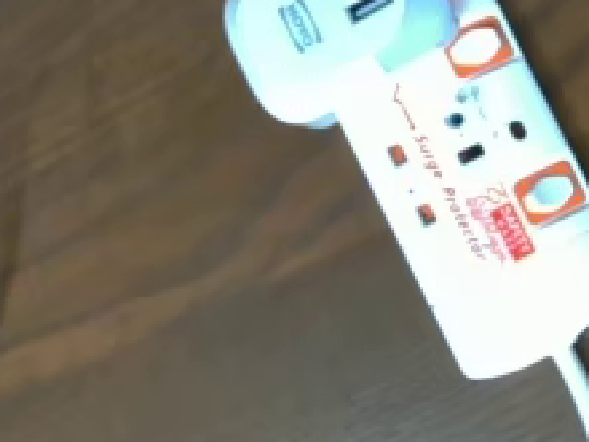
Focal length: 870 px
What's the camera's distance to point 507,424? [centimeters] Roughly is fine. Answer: 31
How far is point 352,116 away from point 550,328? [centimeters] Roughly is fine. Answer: 10
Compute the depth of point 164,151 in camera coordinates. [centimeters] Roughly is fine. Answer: 35
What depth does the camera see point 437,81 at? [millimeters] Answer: 287
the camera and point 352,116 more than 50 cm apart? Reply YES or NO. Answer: NO
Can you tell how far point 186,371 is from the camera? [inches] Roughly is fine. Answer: 13
